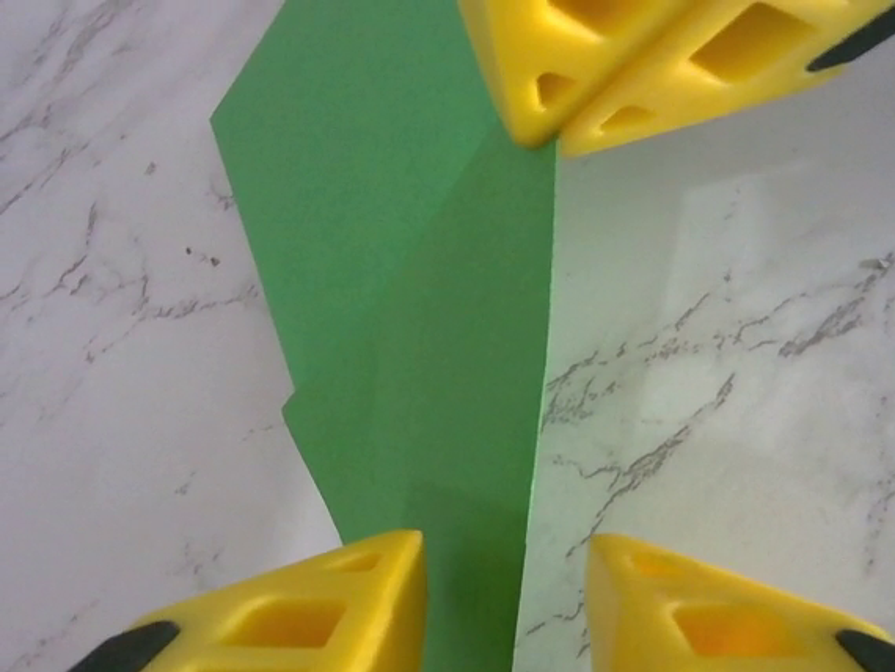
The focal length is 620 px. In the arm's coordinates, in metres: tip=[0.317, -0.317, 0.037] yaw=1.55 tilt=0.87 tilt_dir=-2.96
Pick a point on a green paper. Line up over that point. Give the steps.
Green paper: pixel (396, 212)
Spot straight below the gripper: (511, 566)
Offset right in the picture ≈ -0.029 m
Offset up in the picture ≈ 0.073 m
Picture right, in the arm's axes = (cos(yaw), sin(yaw)) = (cos(1.55), sin(1.55)) = (0.021, 1.000)
Picture up, in the arm's axes = (-sin(yaw), cos(yaw)) = (-1.000, 0.021)
Move = offset right × picture right + offset up × picture up = -0.029 × (0.021, 1.000) + 0.073 × (-1.000, 0.021) = (-0.074, -0.027) m
New position = tip + move = (0.317, -0.317) + (-0.074, -0.027) = (0.243, -0.344) m
Distance to move = √((-0.074)² + (-0.027)²) = 0.079 m
Lined up before the move (within 0.02 m)? 0.079 ≥ 0.02, so no
